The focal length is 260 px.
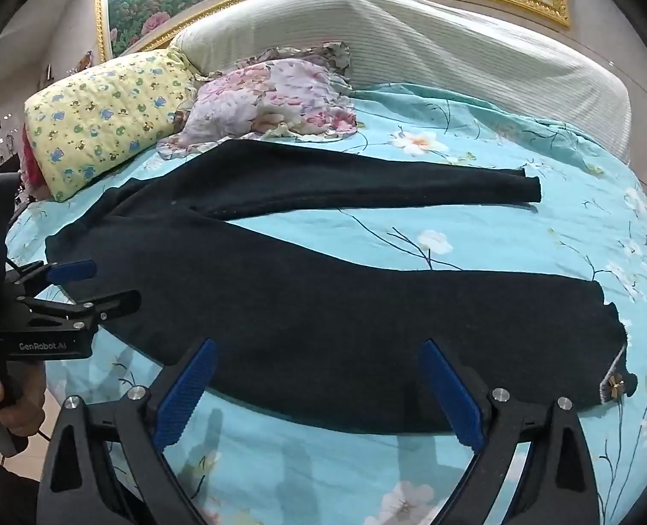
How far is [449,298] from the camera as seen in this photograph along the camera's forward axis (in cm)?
18.6

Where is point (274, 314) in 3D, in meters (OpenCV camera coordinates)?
(-0.036, 0.039, 0.190)

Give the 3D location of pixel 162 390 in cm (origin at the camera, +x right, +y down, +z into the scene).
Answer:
(-5.2, 4.2, 6.6)

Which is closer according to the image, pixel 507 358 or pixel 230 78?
pixel 507 358

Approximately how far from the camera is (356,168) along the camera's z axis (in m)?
0.348

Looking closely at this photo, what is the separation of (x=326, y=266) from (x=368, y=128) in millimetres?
418

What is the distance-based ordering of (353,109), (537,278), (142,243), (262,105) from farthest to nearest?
(353,109) → (262,105) → (142,243) → (537,278)

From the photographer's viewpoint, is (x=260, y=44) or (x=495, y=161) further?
(x=260, y=44)

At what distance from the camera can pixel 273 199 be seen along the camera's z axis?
0.303 meters

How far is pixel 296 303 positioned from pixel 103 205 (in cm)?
35.9

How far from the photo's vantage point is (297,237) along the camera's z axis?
266mm

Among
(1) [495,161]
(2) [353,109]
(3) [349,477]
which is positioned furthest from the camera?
(2) [353,109]

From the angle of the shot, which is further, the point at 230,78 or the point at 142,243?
the point at 230,78

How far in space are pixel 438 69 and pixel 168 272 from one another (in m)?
0.664

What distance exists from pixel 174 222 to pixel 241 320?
166 millimetres

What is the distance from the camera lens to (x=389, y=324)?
0.584ft

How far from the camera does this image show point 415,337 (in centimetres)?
16.7

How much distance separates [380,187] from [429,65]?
0.435 m

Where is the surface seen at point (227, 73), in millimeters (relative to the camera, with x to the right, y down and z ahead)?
(-240, -481, 505)

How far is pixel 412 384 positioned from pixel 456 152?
1.542 ft

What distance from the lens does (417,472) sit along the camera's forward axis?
101mm

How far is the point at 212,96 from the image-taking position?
491mm

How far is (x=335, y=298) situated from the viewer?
0.657ft
